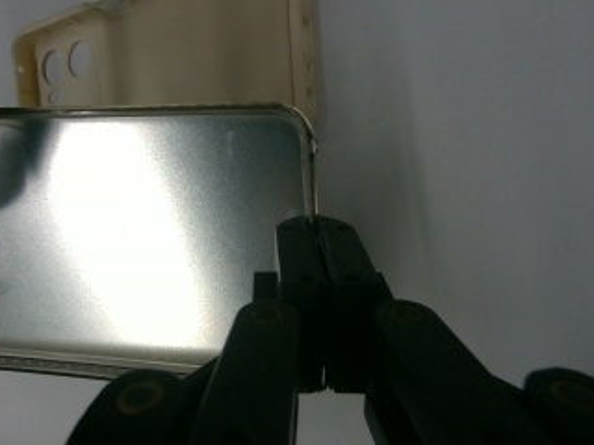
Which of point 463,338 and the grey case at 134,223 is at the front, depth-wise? grey case at 134,223
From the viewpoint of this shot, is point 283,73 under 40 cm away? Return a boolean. True
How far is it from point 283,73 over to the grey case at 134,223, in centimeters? 8.8
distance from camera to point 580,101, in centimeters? 12.3
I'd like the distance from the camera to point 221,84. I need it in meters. 0.171
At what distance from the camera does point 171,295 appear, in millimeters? 113
